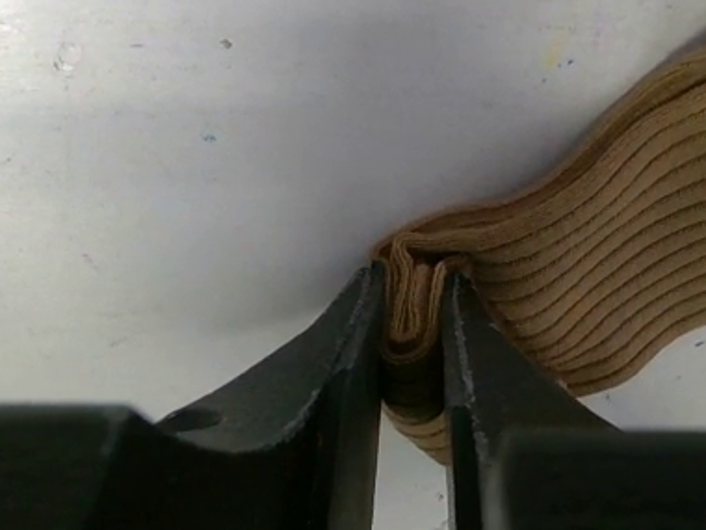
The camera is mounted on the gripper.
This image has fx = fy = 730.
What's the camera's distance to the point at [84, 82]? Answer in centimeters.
Around 11.6 centimeters.
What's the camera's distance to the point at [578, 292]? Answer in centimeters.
Around 16.2 centimeters.
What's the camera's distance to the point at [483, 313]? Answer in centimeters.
Around 11.8 centimeters.
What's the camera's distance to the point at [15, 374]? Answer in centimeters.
Around 14.9 centimeters.
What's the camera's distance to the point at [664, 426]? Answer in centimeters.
Around 23.1 centimeters.
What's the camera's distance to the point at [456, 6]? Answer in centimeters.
Around 12.2 centimeters.
